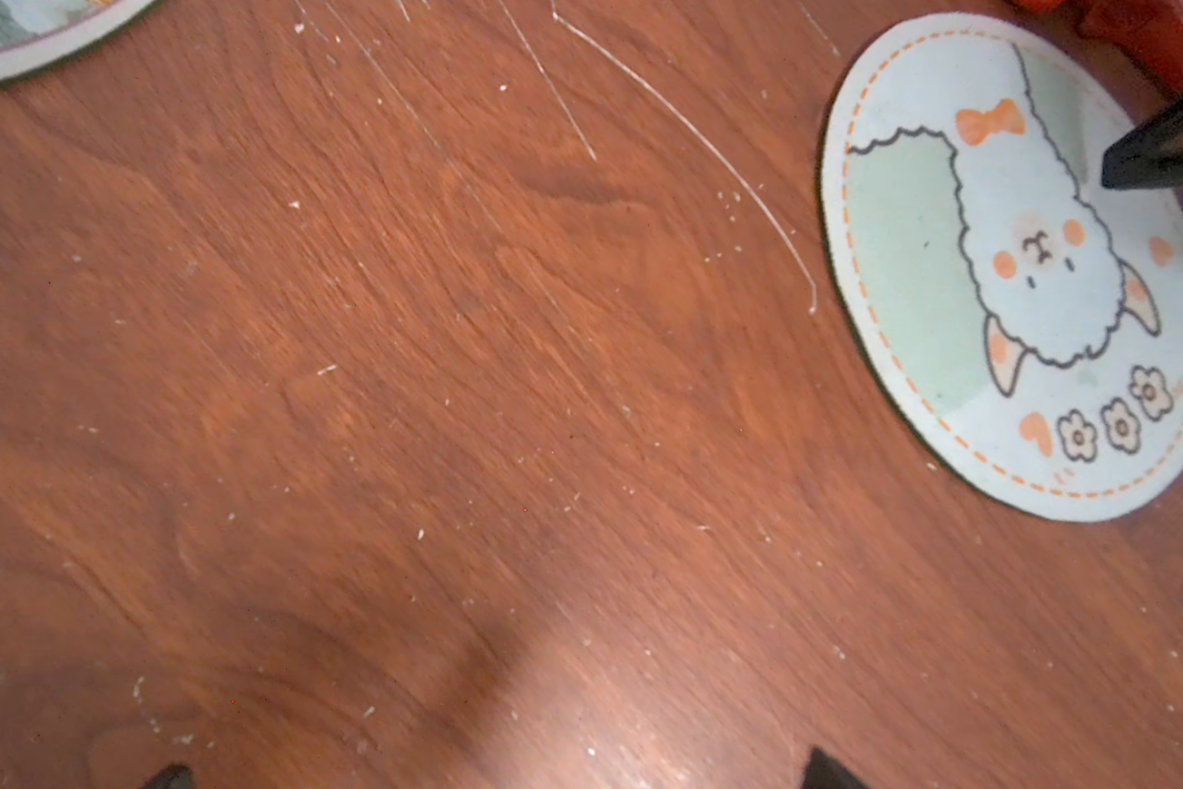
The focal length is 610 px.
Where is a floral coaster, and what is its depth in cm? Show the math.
Pixel: (1021, 286)
Edges: (906, 22), (1127, 510)
Apparent size = √((1127 - 906)² + (510 - 22)²) = 536 px
True size ≈ 17.7 cm
Distance from the camera = focal length · true size / apparent size = 610 · 17.7 / 536 = 20.1 cm
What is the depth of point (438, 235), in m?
0.160
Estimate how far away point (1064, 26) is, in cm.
24.9
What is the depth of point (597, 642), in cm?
15.0
